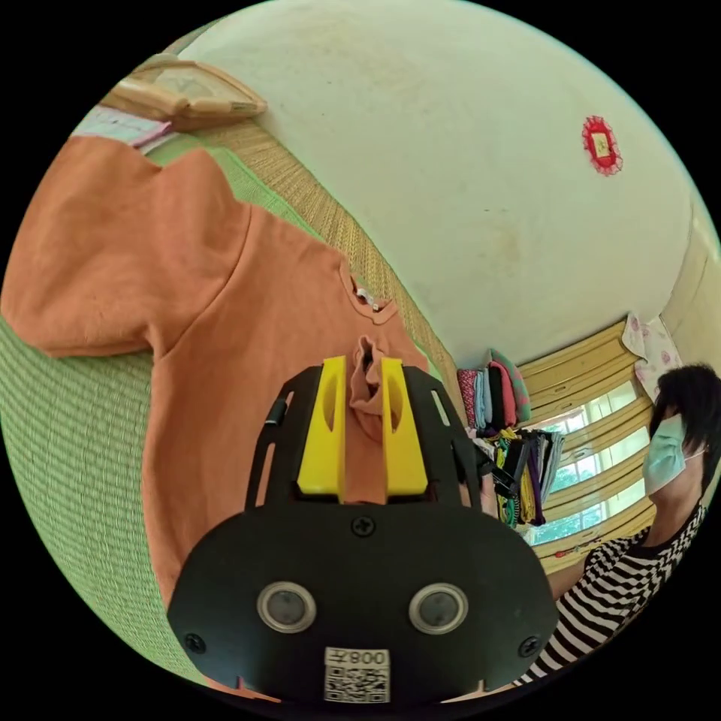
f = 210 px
Of the point at [339, 244] and the point at [468, 215], the more distant from the viewpoint is the point at [468, 215].
Comparing the point at [366, 463] with the point at [515, 299], the nearer to the camera is the point at [366, 463].
Of the point at [214, 221] and the point at [192, 419], the one with the larger depth is the point at [214, 221].
The straight-line distance between the point at [192, 419] and the point at [339, 244] is 477 mm.
As far as I can tell, the point at [414, 483] is 64 mm from the camera.
